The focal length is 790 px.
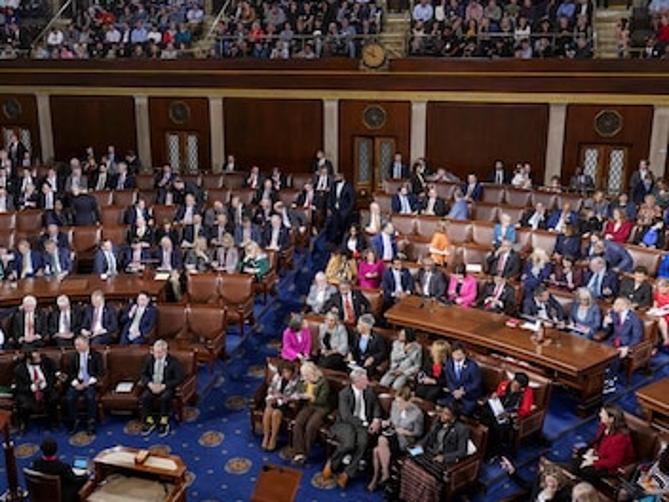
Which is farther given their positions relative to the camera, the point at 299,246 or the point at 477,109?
the point at 477,109

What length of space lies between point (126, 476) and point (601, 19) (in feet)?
51.4

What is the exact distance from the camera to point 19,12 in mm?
22223

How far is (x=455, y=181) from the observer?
16.2 meters

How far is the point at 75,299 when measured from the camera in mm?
10792

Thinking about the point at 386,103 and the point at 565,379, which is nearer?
the point at 565,379

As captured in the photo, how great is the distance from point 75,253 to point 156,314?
3223 mm

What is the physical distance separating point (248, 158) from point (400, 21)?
202 inches

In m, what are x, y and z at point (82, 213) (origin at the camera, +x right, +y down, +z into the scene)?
(-4.69, -0.69, 14.40)

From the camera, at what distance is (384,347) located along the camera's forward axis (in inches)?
371

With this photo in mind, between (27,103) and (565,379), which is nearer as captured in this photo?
(565,379)

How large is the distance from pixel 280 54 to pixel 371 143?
293 centimetres

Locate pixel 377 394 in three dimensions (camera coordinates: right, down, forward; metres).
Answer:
(0.44, 1.48, 8.21)

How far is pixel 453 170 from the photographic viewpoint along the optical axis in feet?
58.2

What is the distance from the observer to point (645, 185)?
15172 millimetres

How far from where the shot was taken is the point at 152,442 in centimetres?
866

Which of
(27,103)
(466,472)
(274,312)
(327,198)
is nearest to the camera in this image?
(466,472)

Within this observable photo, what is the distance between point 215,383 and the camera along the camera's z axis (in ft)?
32.8

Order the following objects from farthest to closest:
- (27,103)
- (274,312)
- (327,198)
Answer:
(27,103), (327,198), (274,312)

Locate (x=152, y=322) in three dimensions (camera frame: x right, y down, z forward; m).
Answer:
(-2.33, 0.91, 10.00)

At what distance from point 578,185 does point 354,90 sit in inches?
205

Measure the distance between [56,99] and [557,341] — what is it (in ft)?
50.0

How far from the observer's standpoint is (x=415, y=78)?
16.9 meters
